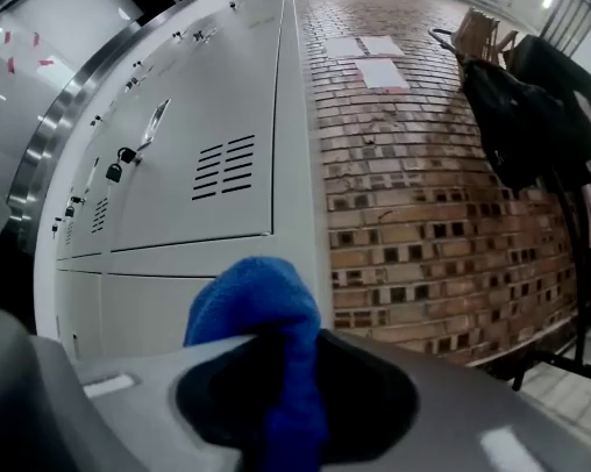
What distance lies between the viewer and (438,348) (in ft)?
1.299

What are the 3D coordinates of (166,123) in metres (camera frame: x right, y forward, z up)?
(-0.200, 0.214, 0.177)

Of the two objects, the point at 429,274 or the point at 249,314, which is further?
the point at 429,274

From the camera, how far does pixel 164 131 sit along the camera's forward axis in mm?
209

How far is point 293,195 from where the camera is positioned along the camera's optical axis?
134mm

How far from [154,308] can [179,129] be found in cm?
22.8

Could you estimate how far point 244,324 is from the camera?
0.083 m

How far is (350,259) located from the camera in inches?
20.77

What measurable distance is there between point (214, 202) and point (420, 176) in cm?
66.0

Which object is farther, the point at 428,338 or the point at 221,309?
the point at 428,338

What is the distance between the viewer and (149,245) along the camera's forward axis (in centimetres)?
16.4

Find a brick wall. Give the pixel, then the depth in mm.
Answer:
(449, 179), 496 mm

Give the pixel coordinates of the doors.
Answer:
(192, 179)

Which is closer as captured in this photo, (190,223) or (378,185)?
(190,223)

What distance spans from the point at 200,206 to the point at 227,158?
0.175 feet

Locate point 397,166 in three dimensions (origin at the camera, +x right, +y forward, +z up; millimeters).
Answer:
(360, 553, 249)

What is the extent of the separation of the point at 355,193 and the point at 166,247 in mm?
552

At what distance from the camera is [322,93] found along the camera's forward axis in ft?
2.319

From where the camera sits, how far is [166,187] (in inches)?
6.90

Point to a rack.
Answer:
(581, 274)

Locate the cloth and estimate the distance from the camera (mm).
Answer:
(299, 383), 88 mm
